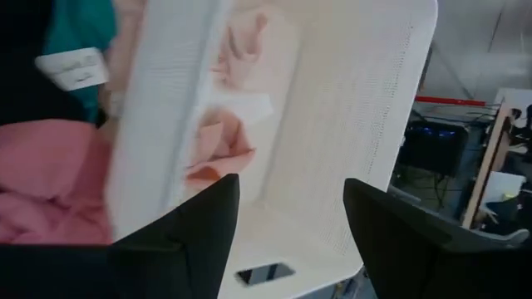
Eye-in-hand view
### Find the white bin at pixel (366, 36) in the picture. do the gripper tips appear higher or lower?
lower

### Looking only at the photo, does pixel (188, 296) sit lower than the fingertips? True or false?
true

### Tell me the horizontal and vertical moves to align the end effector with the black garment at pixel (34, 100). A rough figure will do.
left: 0.21m, then up: 0.01m

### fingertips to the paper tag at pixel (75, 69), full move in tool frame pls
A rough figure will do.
left: 0.20m, then up: 0.04m, then forward: 0.17m

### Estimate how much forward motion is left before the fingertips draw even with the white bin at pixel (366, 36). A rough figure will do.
0.35m

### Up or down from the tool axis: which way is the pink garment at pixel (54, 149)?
down

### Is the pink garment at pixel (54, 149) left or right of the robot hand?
left

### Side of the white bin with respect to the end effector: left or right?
right

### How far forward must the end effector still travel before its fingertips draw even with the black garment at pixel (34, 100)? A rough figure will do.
0.14m

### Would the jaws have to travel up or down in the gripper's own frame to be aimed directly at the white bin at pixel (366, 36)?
up

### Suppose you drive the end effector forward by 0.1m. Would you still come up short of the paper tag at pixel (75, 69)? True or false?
true

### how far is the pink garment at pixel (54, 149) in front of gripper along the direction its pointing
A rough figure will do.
0.13m

